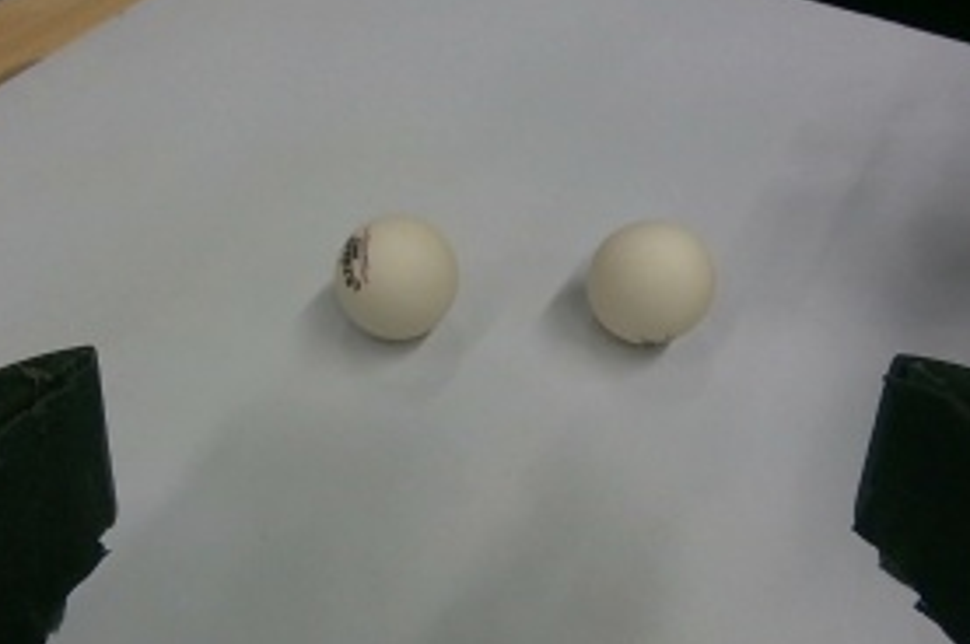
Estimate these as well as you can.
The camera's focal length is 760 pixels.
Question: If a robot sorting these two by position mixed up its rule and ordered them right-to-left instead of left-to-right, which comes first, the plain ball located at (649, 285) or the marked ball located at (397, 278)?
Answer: the plain ball

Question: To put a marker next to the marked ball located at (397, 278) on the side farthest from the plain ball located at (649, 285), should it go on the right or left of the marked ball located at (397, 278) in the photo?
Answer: left

